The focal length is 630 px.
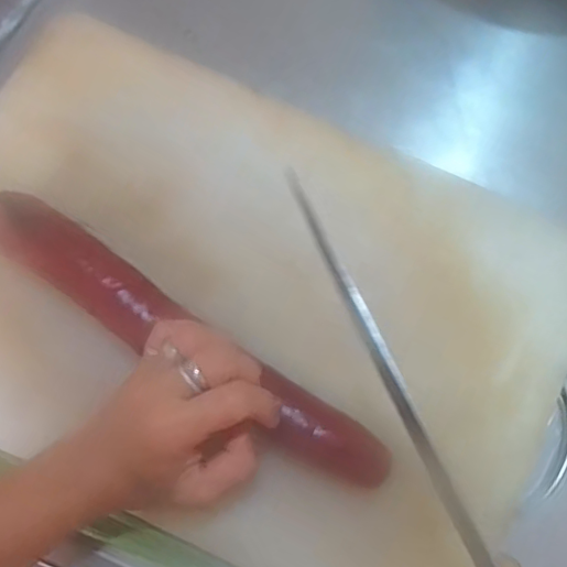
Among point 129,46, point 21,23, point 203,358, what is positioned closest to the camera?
point 203,358

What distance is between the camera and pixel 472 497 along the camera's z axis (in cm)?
37.9

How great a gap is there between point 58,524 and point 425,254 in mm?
279

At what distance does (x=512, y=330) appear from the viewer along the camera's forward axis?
40.7cm

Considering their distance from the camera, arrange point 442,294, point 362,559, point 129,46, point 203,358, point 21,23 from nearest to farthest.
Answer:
point 203,358 < point 362,559 < point 442,294 < point 129,46 < point 21,23

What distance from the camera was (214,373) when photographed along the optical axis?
1.094 ft

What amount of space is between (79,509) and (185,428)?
81 mm

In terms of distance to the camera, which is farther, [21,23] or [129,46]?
[21,23]

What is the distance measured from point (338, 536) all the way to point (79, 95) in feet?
1.163

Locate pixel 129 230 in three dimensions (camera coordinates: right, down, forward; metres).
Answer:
(-0.103, -0.035, 0.447)

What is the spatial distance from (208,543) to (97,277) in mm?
175

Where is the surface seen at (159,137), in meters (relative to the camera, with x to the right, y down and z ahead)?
(-0.086, -0.102, 0.463)

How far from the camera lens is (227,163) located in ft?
1.474

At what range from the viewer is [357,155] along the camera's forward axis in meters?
0.450

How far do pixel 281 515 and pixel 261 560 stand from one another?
30 mm

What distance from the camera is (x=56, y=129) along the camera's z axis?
0.472 metres

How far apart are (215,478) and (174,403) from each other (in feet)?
0.169

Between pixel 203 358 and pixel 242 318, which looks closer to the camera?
pixel 203 358

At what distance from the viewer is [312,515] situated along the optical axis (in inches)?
15.18

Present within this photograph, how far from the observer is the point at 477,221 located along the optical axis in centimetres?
43.1

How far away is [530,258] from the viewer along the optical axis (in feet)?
1.394

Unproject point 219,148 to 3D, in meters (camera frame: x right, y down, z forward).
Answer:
(-0.043, -0.094, 0.456)

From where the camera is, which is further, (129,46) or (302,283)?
(129,46)
